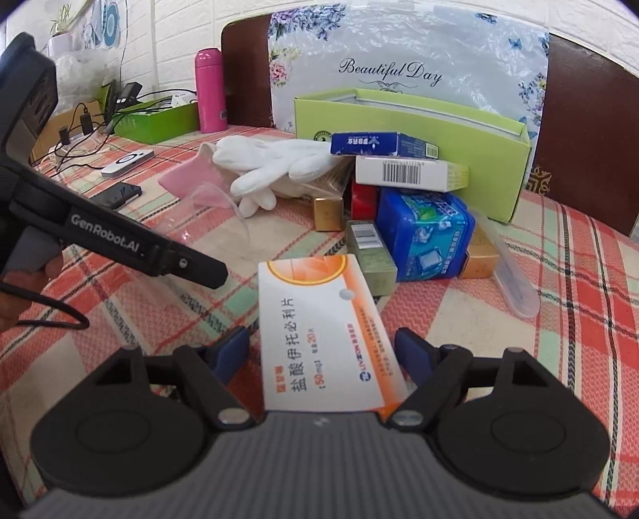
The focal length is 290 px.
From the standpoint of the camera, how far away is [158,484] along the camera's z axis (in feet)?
0.108

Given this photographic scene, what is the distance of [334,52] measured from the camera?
412 millimetres

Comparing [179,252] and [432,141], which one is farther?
[432,141]

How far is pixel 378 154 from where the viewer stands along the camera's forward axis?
0.647 feet

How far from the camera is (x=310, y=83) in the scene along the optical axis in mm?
469

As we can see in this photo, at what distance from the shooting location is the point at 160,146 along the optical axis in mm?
505

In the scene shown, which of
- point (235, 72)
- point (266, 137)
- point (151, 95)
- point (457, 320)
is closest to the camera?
point (457, 320)

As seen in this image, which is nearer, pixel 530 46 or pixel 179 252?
pixel 179 252

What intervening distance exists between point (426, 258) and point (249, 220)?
6.54 inches

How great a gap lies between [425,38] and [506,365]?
0.445m

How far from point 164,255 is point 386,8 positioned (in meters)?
0.464

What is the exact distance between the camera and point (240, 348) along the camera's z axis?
12.0 cm

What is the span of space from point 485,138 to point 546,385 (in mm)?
244

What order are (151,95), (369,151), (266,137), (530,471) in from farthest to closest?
(151,95) → (266,137) → (369,151) → (530,471)

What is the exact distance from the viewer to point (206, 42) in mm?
565

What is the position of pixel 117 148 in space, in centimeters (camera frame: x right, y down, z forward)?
(-47.7, -25.9, 54.6)

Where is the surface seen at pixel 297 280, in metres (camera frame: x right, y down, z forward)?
(-0.012, 0.013, 0.168)

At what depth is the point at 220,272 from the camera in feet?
0.536

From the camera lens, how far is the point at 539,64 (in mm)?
251

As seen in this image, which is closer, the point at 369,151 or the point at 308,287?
the point at 308,287

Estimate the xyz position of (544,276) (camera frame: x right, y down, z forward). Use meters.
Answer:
(0.202, 0.016, 0.210)

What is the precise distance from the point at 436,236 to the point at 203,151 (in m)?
0.209

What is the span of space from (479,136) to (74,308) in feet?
1.251
